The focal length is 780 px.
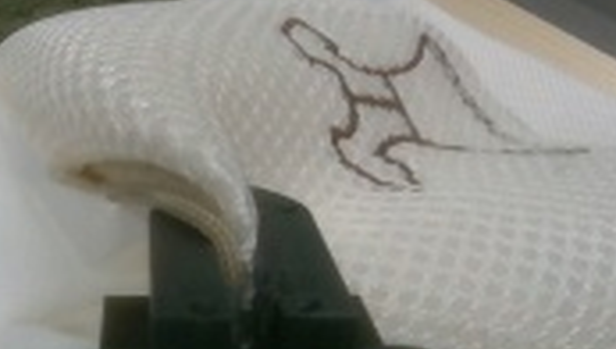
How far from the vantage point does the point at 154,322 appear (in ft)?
0.25

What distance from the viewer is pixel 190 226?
0.10 m

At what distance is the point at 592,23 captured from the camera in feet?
5.81

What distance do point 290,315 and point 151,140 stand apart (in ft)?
0.11

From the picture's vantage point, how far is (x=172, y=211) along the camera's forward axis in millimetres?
100

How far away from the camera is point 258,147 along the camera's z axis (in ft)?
0.55

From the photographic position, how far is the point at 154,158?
9.8cm

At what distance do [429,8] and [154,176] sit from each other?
1.228 ft

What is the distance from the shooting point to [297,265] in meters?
0.09

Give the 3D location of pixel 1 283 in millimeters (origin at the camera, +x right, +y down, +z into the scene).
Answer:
(-46, 16, 110)

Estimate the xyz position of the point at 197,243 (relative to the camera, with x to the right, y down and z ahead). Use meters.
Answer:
(-0.013, 0.008, 0.093)

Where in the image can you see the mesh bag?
(553, 254)

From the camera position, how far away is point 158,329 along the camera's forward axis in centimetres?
7.6

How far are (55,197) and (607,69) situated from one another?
412mm
